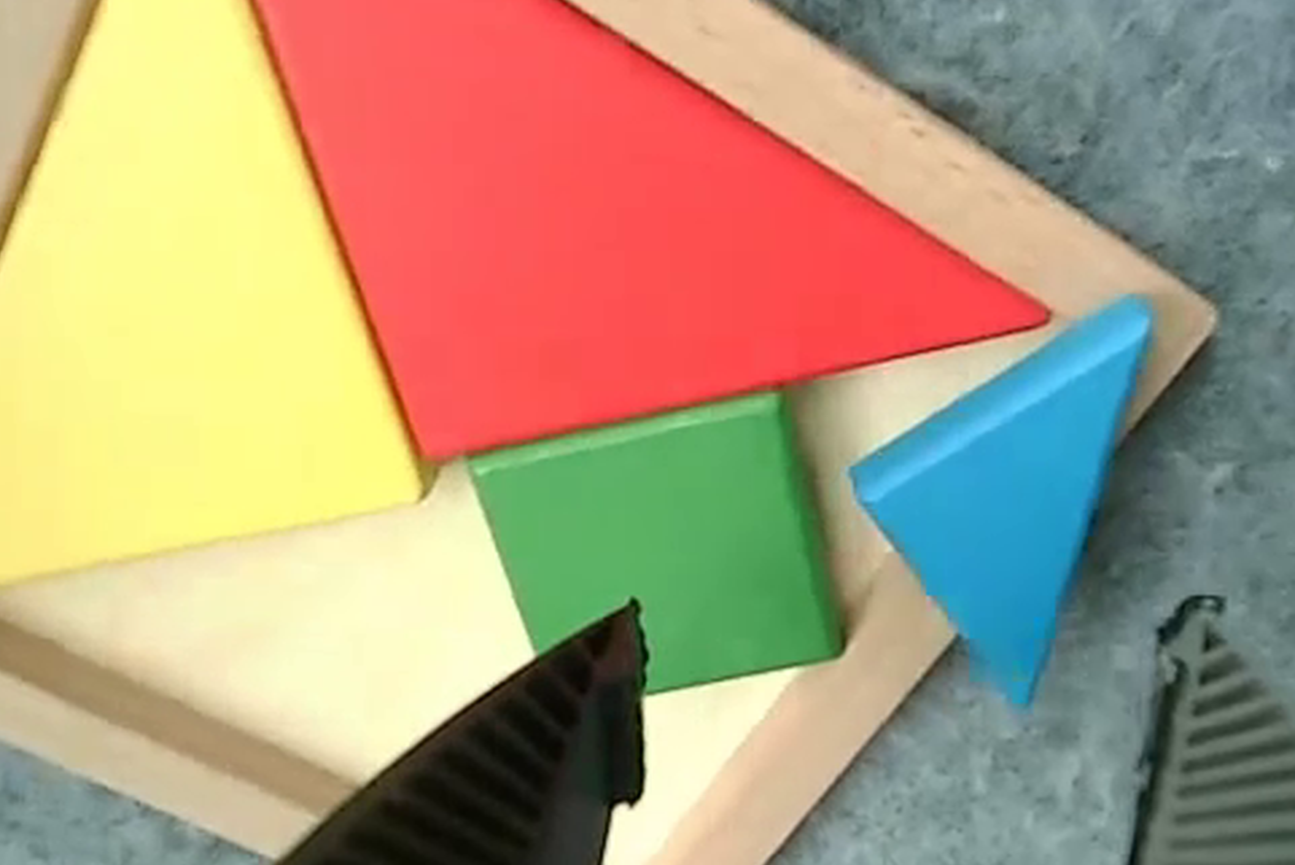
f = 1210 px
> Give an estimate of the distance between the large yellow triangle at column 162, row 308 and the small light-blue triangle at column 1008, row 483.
8.8 cm
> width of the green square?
3.6 cm
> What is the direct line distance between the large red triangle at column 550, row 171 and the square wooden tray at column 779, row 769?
7.8 cm
